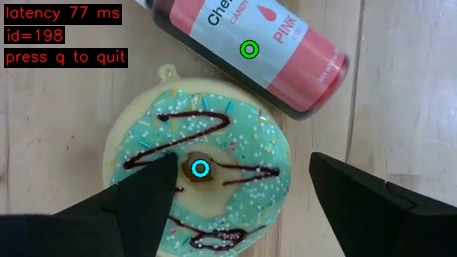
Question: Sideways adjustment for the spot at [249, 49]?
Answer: left by 0.3 cm

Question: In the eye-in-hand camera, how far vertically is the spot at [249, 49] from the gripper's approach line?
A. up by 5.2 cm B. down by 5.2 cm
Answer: A

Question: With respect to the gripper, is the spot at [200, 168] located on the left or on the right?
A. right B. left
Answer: B

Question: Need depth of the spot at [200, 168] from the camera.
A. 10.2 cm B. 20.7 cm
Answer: A

